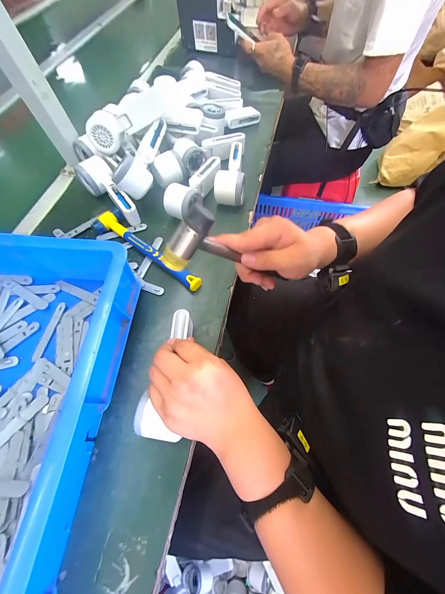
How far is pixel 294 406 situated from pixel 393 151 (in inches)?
73.46

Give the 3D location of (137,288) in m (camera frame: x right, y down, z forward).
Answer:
(-0.142, -0.010, 0.391)

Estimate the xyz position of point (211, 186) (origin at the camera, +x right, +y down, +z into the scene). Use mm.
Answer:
(-20, -226, 490)

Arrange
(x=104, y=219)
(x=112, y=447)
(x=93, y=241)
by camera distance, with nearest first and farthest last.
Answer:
(x=112, y=447)
(x=93, y=241)
(x=104, y=219)

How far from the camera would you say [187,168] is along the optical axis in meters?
0.501

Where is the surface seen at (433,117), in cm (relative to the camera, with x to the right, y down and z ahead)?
(128.2, -106.6, 135.8)

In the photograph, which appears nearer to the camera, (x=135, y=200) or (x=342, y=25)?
(x=135, y=200)

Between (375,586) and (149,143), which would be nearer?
(375,586)

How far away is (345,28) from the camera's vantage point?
64.9cm

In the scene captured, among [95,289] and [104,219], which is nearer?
[95,289]

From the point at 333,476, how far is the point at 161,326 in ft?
0.986

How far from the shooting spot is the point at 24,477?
0.248 m

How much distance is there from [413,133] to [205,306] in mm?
1904

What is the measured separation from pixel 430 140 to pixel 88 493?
7.156ft

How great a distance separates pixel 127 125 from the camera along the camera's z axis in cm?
47.2

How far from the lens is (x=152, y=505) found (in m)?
0.249

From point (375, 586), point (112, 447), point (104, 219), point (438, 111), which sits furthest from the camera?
point (438, 111)

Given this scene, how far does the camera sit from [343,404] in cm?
23.3

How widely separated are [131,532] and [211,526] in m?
0.163

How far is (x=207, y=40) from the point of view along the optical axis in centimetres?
80.8

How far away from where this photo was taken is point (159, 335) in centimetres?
35.4

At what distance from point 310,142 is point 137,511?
1.089 meters

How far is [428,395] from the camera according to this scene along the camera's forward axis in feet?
0.522
